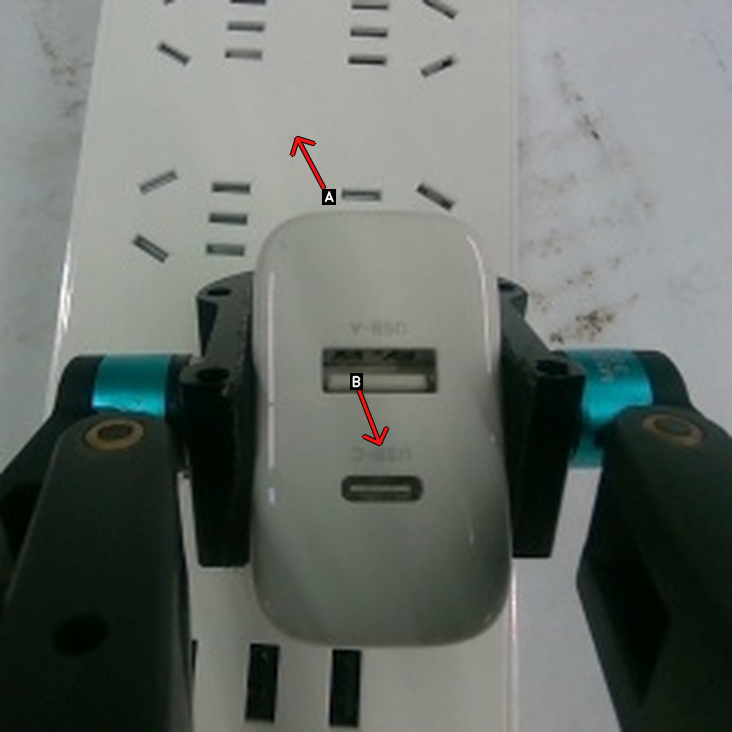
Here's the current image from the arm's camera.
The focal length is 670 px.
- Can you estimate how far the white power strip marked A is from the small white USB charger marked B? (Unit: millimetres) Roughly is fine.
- Roughly 69 millimeters in a straight line.
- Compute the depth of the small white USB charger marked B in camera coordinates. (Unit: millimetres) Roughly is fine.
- Roughly 90 millimeters.
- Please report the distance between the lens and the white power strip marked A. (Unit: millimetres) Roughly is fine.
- The camera is 131 millimeters from the white power strip marked A.
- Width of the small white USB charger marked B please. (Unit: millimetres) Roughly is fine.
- I'd put it at 33 millimeters.
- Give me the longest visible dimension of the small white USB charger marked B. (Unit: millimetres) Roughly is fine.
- close to 60 millimeters
